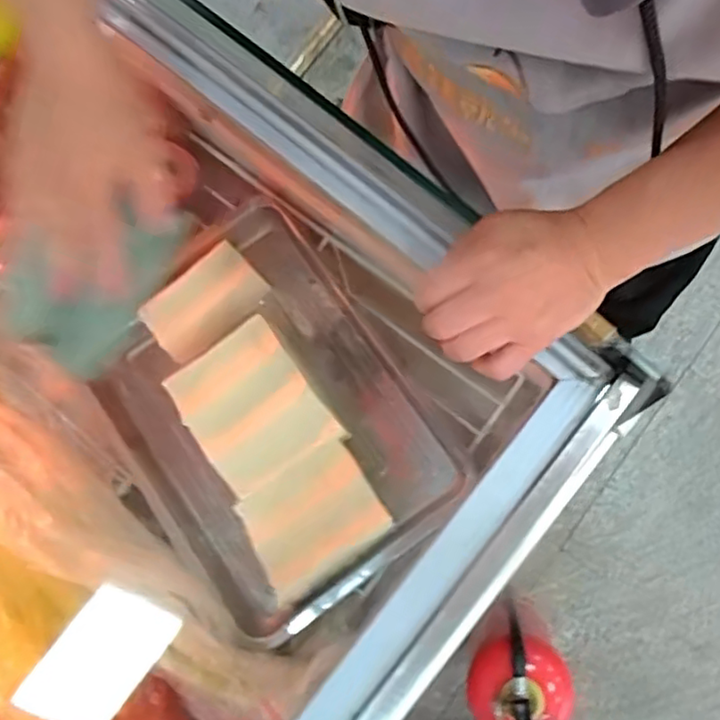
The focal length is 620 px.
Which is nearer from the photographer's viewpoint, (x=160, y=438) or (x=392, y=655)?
(x=392, y=655)

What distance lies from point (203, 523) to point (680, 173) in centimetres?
54.9

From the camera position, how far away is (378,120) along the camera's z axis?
533 mm

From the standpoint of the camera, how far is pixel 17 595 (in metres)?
0.564

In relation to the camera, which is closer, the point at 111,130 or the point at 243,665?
the point at 111,130

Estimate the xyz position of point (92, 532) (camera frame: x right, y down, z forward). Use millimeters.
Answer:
(-236, 156, 576)

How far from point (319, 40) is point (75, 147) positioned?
1.098 m

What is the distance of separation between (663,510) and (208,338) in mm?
849

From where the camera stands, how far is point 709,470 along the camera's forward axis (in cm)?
103.6

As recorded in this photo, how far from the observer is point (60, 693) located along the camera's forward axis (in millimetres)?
908

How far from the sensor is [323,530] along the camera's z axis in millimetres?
568

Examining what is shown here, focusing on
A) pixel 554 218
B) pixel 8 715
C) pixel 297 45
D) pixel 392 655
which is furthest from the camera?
pixel 297 45

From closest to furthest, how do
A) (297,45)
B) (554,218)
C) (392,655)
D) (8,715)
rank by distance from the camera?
1. (554,218)
2. (392,655)
3. (8,715)
4. (297,45)

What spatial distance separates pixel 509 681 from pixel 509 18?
26.28 inches

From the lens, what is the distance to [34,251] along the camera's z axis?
16.56 inches

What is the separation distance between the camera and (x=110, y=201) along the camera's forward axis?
0.409 metres

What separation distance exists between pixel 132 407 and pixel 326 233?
28.2cm

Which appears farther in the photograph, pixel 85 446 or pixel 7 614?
pixel 85 446

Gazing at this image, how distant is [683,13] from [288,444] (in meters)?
0.475

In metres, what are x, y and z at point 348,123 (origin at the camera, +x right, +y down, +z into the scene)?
(-0.005, -0.147, 0.393)

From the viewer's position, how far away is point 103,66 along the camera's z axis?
0.381 meters

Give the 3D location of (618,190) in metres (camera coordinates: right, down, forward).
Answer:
(0.147, -0.095, 0.335)

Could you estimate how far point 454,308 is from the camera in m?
0.342
